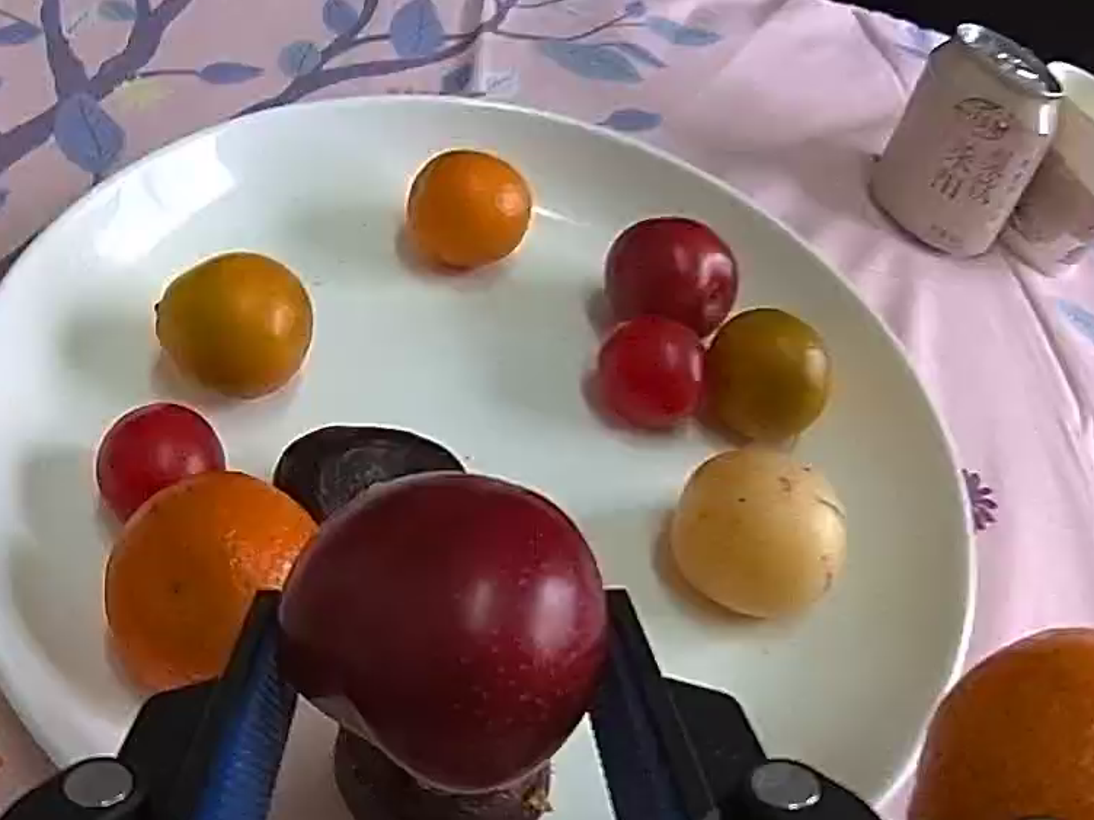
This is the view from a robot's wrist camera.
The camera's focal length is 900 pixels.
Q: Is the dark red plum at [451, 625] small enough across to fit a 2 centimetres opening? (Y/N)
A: N
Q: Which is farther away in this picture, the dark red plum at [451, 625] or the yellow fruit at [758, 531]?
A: The yellow fruit
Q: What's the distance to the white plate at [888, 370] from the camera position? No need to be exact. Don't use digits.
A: Twenty-four centimetres
